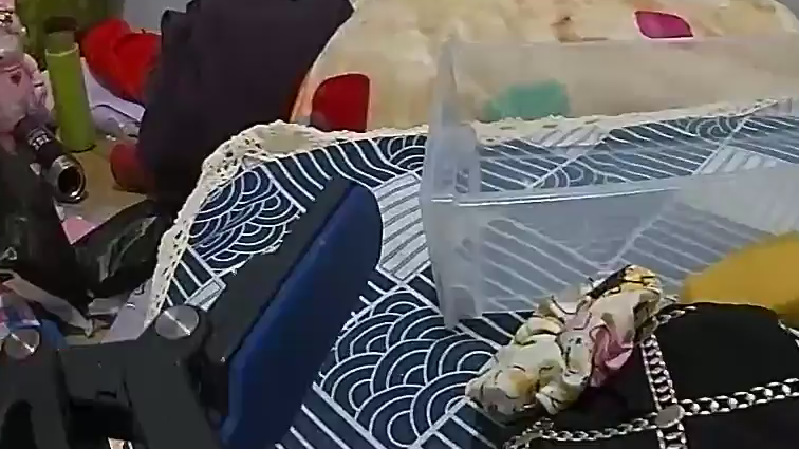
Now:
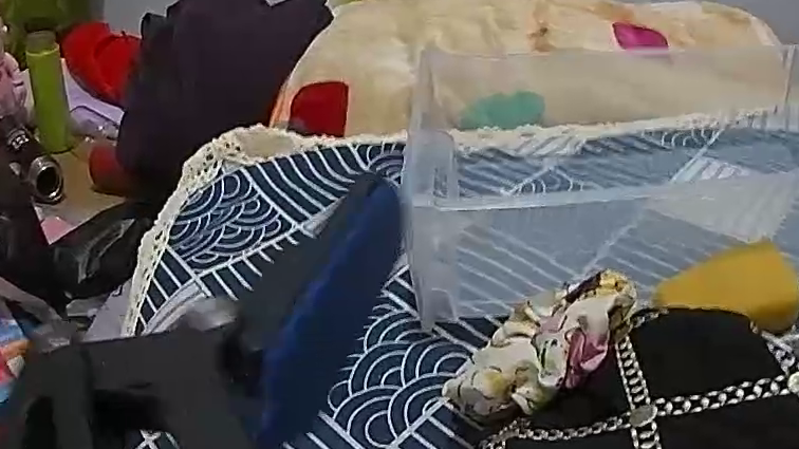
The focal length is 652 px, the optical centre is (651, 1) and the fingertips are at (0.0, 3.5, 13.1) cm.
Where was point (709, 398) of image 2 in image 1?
[737, 398]
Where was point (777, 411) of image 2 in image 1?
out of view
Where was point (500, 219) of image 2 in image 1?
[524, 212]
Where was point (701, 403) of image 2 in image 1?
[728, 403]
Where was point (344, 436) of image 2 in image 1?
[365, 436]
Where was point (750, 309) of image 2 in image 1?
[778, 304]
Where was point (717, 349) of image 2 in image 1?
[744, 346]
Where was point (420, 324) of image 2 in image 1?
[443, 321]
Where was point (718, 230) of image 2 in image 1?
[745, 222]
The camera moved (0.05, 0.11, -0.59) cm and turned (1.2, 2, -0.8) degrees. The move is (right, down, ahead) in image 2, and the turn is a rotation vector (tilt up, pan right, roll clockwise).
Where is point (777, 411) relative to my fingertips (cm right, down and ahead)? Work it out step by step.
Match in image 1: out of view, so can't triangulate
Depth ~ 15.6 cm
Right of the camera ~ 3.6 cm
Down from the camera ~ 11.7 cm
From the fingertips = (right, down, depth) - fingertips = (3.6, 11.7, 15.6) - (0.0, 3.5, 13.1) = (3.6, 8.2, 2.5) cm
Between the fingers? no
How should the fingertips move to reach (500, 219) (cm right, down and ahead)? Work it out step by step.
Match in image 1: (524, 212)
Lens distortion: too large to triangulate
Depth ~ 25.4 cm
Right of the camera ~ -6.2 cm
Down from the camera ~ 9.0 cm
From the fingertips = (right, down, depth) - fingertips = (-6.2, 9.0, 25.4) - (0.0, 3.5, 13.1) = (-6.2, 5.5, 12.3) cm
Between the fingers? no
